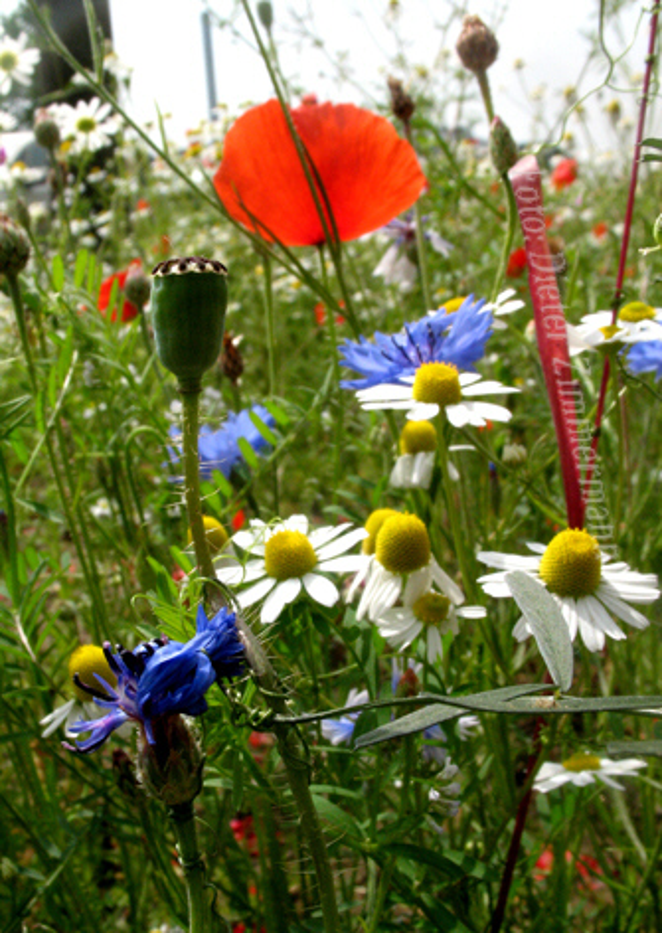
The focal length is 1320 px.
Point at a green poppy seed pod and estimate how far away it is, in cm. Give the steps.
Position in the image: (188, 315)
Endpoints: (186, 390), (192, 255)
Size in pixels = sqrt((192 - 186)^2 + (390 - 255)^2) = 135 px
True size ≈ 2.0 cm
Depth = focal length * true size / size in pixels = 1320 * 2.0 / 135 = 19.6 cm
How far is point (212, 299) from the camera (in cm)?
19.5
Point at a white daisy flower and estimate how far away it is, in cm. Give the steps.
Position in the image: (439, 396)
Endpoints: (358, 392), (518, 390)
Size in pixels = sqrt((518 - 358)^2 + (392 - 390)^2) = 160 px
True size ≈ 3.4 cm
Depth = focal length * true size / size in pixels = 1320 * 3.4 / 160 = 28.1 cm
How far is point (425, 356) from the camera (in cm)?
29.4
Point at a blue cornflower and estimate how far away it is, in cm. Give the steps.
Position in the image: (163, 678)
Endpoints: (68, 746), (238, 635)
Size in pixels = sqrt((238 - 68)^2 + (746 - 635)^2) = 203 px
True size ≈ 2.9 cm
Depth = focal length * true size / size in pixels = 1320 * 2.9 / 203 = 18.9 cm
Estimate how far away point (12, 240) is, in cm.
32.1
